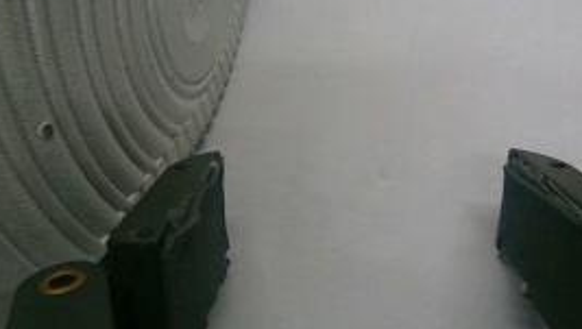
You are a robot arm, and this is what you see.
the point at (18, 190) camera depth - 0.071 m.
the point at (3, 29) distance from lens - 0.065 m.
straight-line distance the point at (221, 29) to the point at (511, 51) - 0.083 m.
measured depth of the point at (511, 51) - 0.132 m.
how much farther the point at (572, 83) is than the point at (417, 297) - 0.023 m.
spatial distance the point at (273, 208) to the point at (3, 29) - 0.068 m.
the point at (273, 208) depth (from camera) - 0.116 m.
